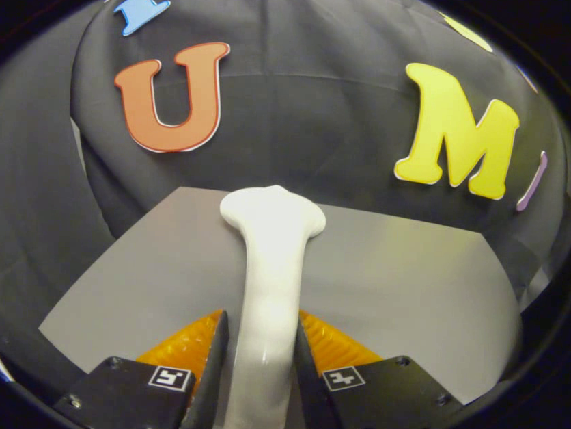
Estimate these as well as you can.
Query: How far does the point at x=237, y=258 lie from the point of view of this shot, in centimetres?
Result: The camera is 17.4 centimetres from the point at x=237, y=258.
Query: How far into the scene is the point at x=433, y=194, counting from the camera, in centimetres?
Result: The depth is 40.7 centimetres.
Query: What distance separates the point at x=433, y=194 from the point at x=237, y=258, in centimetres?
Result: Around 44.9 centimetres.
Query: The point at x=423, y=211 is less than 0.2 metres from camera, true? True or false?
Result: False
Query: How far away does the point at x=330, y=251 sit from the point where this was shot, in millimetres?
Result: Roughly 185 millimetres.
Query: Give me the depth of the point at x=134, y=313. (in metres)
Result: It's about 0.115 metres away.
